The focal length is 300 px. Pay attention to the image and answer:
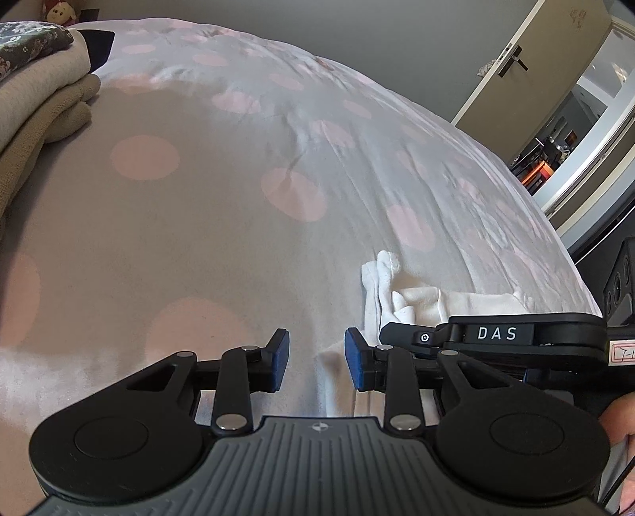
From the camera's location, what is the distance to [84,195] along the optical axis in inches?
7.00

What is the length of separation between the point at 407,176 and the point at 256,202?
278mm

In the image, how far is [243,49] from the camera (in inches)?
21.27

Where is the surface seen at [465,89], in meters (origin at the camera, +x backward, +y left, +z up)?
(-1.432, -0.908, 1.085)

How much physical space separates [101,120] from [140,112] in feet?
0.16

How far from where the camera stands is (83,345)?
12.9 cm

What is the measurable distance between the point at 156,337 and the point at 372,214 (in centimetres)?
25.2

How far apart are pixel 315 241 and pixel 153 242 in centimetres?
13.6

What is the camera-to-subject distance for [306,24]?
117.0 cm

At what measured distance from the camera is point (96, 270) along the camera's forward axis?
0.514ft

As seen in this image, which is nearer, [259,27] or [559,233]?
[259,27]

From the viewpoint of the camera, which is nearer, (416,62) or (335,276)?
(335,276)

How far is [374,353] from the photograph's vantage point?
112 millimetres

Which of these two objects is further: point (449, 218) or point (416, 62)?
point (416, 62)

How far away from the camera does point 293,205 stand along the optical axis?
275 mm

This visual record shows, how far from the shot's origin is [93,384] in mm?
120

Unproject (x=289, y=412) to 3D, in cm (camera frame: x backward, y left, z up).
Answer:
(-16.5, 1.8, -9.1)

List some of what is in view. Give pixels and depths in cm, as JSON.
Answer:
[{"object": "garment", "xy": [421, 302], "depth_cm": 24.4}, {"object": "door", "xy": [528, 68], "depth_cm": 117.9}]
